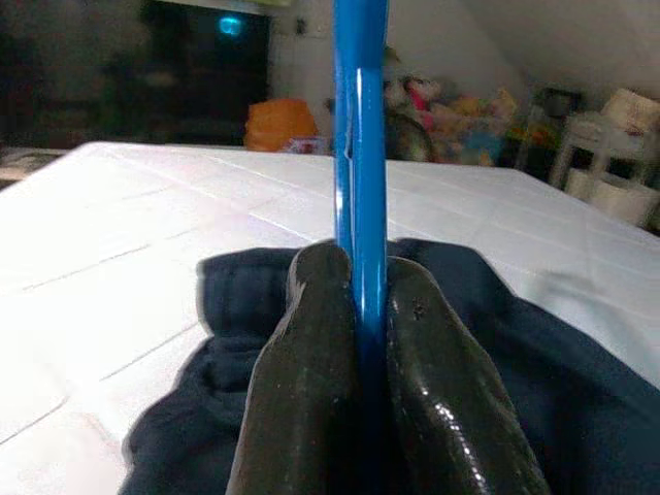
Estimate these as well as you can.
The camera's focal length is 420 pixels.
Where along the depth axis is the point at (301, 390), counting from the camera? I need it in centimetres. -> 5.8 cm.
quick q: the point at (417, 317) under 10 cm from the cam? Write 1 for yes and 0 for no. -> 1
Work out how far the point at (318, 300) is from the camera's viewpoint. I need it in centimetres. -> 7.3 cm.
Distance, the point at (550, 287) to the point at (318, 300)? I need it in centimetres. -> 37.5 cm.
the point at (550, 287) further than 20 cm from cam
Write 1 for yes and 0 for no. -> 1
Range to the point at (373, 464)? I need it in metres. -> 0.071 m.
